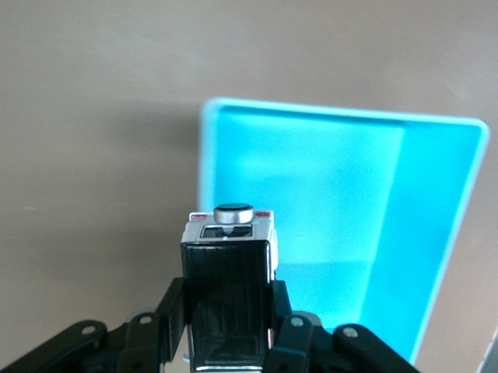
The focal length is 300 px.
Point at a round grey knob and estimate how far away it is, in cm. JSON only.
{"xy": [229, 213], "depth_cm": 16.3}
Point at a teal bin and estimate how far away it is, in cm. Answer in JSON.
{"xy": [367, 189], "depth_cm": 37.5}
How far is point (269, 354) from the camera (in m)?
0.092
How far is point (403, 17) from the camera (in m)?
0.319
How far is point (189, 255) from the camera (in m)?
0.147
